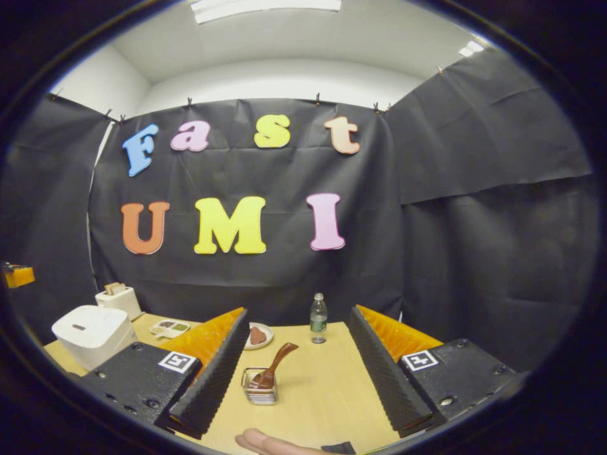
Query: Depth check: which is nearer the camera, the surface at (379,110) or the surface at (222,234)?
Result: Should be the surface at (222,234).
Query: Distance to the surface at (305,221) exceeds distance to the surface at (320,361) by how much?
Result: That's about 17.9 inches.
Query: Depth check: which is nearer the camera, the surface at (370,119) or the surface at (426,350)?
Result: I'd say the surface at (426,350).
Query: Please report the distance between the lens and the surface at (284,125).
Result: The depth is 38.7 inches.
